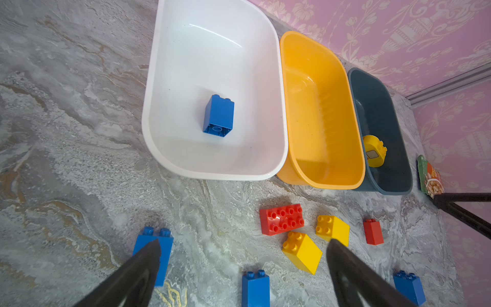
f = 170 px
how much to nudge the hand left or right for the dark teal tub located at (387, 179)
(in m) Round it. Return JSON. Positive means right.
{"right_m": 0.33}
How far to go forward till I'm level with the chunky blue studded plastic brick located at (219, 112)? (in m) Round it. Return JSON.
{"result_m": 0.16}
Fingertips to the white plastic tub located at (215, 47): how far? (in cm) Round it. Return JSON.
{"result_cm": 28}
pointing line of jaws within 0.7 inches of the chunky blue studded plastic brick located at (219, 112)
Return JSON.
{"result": false}
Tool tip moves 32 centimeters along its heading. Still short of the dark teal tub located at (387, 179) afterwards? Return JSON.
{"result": false}
